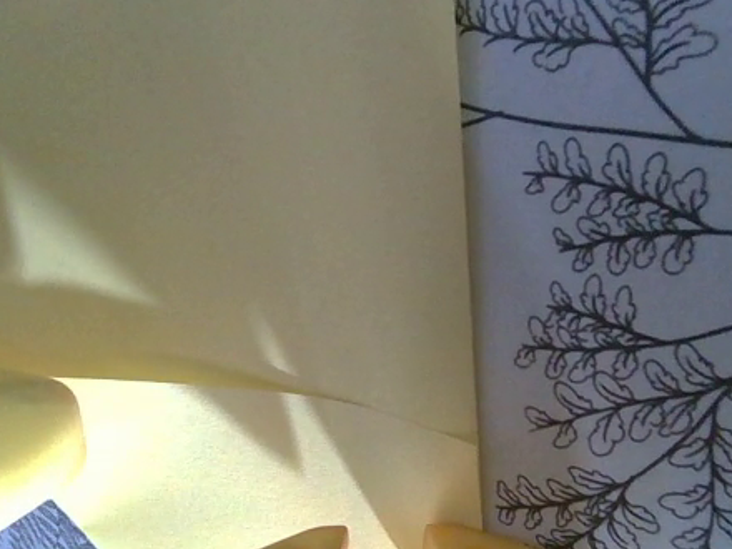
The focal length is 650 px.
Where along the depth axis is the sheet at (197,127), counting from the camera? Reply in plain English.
Roughly 10.1 centimetres from the viewpoint.
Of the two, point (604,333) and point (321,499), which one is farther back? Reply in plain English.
I think point (321,499).
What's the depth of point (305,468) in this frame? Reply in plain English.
Point (305,468) sits about 10.0 centimetres away.
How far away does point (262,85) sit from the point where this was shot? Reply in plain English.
The camera is 9.2 centimetres from point (262,85).
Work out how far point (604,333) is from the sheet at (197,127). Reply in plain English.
Estimated: 6.7 centimetres.
